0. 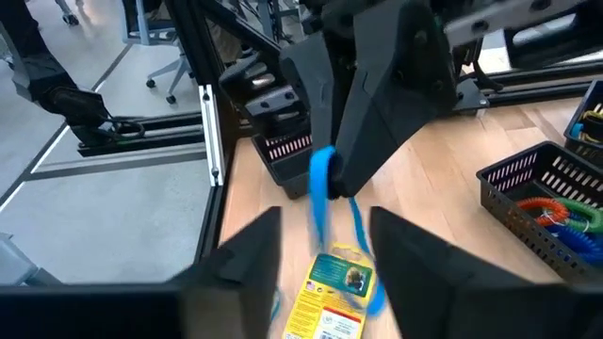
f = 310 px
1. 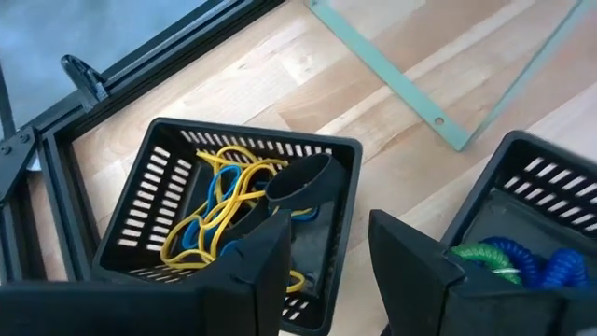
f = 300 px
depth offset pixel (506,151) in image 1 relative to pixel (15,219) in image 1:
-9.9 cm
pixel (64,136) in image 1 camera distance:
29.3 cm
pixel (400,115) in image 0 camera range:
13.0 cm
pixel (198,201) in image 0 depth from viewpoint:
152.1 cm
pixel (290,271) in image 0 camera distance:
35.2 cm
